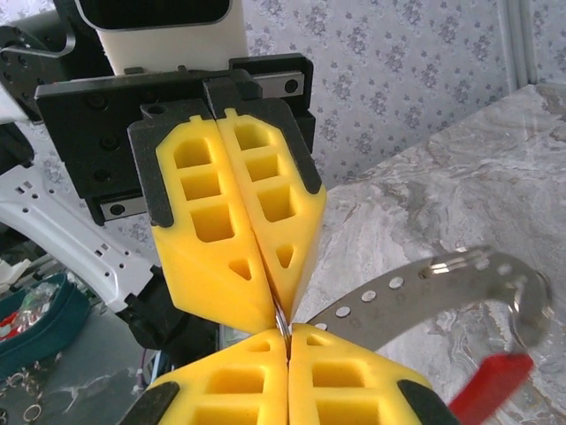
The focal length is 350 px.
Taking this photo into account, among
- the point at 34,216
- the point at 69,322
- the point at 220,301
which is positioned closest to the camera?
the point at 220,301

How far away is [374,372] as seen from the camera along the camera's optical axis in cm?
6.7

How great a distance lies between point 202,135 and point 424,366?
0.345 metres

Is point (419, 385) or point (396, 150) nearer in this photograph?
point (419, 385)

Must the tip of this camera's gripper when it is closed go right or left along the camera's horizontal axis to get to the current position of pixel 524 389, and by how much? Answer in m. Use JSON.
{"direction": "right", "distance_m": 0.205}

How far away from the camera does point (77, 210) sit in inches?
16.29

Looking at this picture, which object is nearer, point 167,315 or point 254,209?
point 254,209

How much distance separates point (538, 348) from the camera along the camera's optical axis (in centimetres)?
31.3

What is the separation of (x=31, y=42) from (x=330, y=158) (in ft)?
1.983

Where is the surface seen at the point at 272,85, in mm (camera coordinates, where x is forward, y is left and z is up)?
(141, 5, 52)

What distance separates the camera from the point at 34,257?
1.195 meters

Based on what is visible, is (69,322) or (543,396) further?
(69,322)

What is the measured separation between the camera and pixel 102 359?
1.994 feet

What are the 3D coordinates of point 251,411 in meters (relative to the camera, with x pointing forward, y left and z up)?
(0.059, 0.006, -0.034)

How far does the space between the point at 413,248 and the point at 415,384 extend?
17.64 inches

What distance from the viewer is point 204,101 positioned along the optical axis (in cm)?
12.3

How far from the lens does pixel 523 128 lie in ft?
1.897

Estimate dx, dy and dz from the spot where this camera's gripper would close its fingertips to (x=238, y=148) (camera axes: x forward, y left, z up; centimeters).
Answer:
(1.1, 1.5, 5.5)

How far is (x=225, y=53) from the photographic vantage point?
124mm

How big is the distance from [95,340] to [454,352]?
63.5 cm

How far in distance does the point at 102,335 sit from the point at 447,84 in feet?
2.837

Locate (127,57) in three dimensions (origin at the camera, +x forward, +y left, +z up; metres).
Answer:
(0.113, 0.052, 0.051)

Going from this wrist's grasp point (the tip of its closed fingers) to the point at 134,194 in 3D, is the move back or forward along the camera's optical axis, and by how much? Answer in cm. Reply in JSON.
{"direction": "forward", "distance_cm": 5.3}

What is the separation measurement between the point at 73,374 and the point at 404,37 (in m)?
0.877

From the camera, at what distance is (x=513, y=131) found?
58.8cm

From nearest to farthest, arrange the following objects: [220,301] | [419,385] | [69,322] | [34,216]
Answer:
[419,385], [220,301], [34,216], [69,322]

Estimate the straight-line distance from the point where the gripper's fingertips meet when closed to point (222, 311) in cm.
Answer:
2.0
